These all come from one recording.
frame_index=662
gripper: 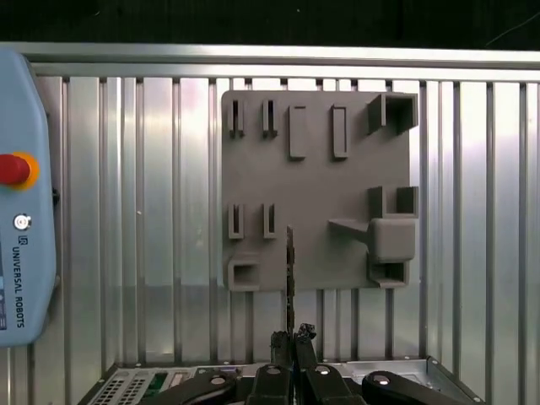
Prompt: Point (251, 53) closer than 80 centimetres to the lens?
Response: yes

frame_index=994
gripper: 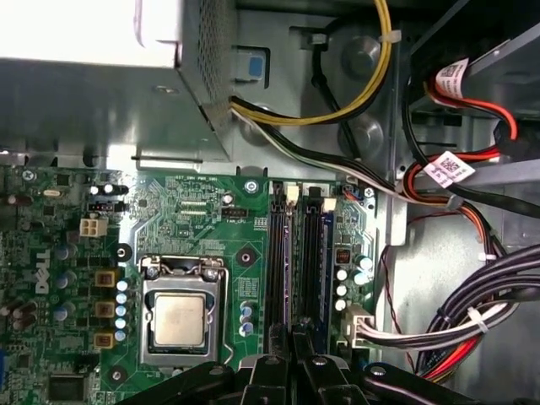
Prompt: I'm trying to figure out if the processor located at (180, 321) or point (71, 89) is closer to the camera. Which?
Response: point (71, 89)

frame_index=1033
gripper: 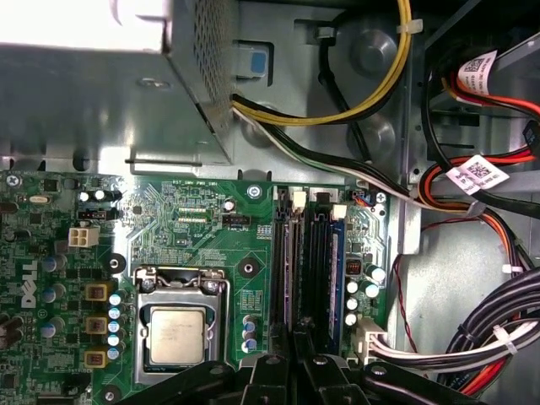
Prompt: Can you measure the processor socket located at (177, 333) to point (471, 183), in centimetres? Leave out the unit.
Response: 16.0

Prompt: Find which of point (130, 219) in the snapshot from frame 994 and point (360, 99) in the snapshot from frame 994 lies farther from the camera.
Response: point (130, 219) in the snapshot from frame 994

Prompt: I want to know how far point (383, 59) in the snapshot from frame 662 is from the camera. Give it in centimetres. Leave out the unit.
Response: 37.3

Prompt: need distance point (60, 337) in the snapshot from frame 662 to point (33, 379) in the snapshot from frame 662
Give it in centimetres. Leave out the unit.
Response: 5.5

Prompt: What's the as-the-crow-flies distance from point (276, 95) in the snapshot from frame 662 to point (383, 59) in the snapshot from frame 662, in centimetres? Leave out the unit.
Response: 12.9

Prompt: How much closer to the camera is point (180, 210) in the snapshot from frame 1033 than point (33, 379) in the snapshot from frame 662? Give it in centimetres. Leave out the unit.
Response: 17.1

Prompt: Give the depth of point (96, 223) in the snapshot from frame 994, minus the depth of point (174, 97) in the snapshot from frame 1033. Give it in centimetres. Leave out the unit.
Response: 12.0

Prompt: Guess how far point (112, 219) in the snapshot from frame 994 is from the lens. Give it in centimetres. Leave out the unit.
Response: 20.0

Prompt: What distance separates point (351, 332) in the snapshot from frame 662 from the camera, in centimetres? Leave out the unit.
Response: 37.7

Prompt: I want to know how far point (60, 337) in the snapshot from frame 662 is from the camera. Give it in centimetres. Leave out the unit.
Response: 36.0

